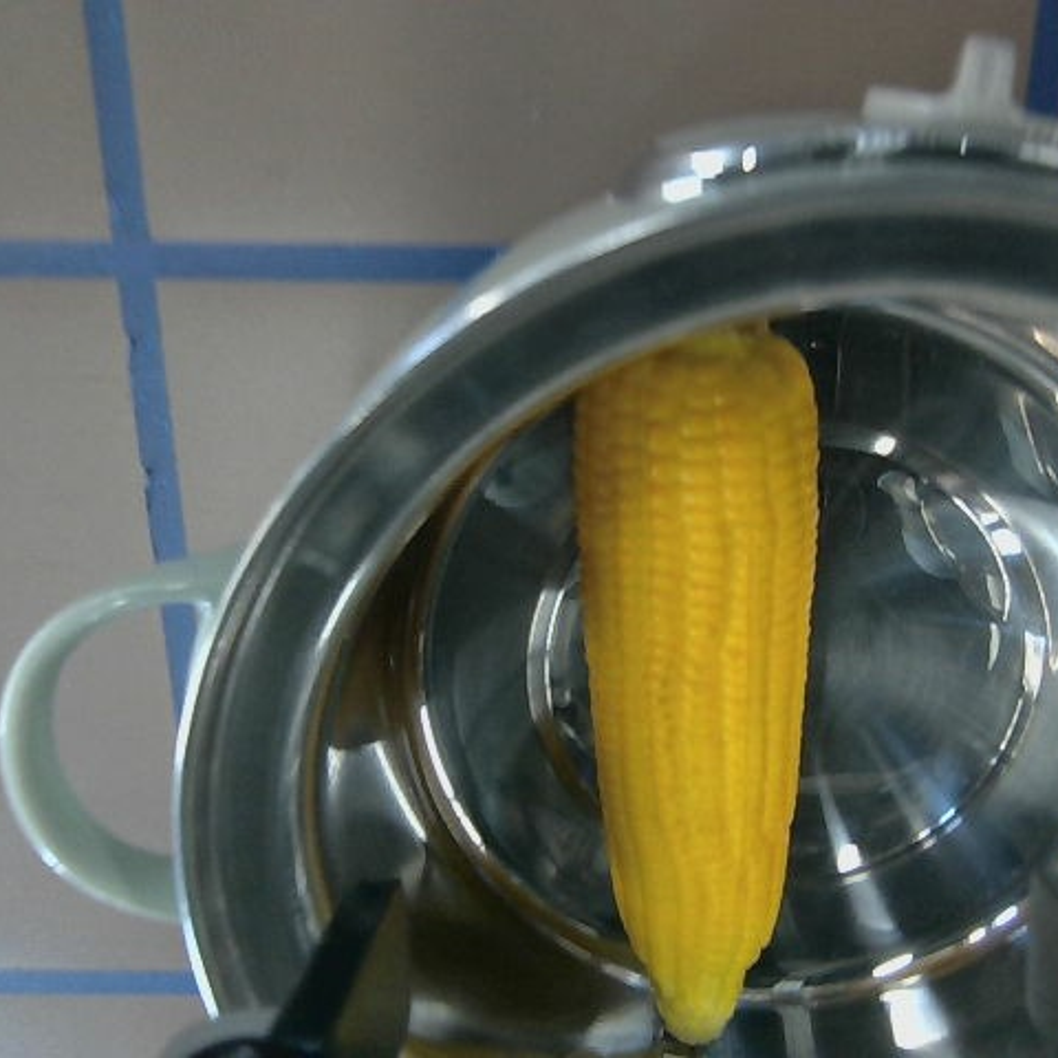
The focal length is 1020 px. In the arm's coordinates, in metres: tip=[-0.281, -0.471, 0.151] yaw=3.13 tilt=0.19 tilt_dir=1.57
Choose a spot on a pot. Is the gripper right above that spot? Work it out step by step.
Pot: pixel (968, 750)
Where the gripper would land: (688, 735)
Gap right in the picture ≈ 0.079 m
Gap up in the picture ≈ -0.034 m
Picture right, in the arm's axes = (cos(yaw), sin(yaw)) = (cos(3.13), sin(3.13)) = (-1.000, 0.012)
Picture up, in the arm's axes = (-sin(yaw), cos(yaw)) = (-0.012, -1.000)
Move = gap right · picture right + gap up · picture up = 0.079 · (-1.000, 0.012) + (-0.034) · (-0.012, -1.000) = (-0.079, 0.035) m
Goal = tip + move = (-0.281, -0.471) + (-0.079, 0.035) = (-0.360, -0.436) m
Length of the move = √((-0.079)² + 0.035²) = 0.086 m
Lined up (within 0.02 m)? 0.086 ≥ 0.02, so no
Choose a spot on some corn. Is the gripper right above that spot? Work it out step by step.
Corn: pixel (699, 435)
Where the gripper would land: (688, 735)
Gap right in the picture ≈ 0.001 m
Gap up in the picture ≈ 0.064 m
Picture right, in the arm's axes = (cos(yaw), sin(yaw)) = (cos(3.13), sin(3.13)) = (-1.000, 0.012)
Picture up, in the arm's axes = (-sin(yaw), cos(yaw)) = (-0.012, -1.000)
Move = gap right · picture right + gap up · picture up = 0.001 · (-1.000, 0.012) + 0.064 · (-0.012, -1.000) = (-0.002, -0.064) m
Goal = tip + move = (-0.281, -0.471) + (-0.002, -0.064) = (-0.283, -0.535) m
Length of the move = √((-0.002)² + (-0.064)²) = 0.064 m
Lined up (within 0.02 m)? 0.064 ≥ 0.02, so no
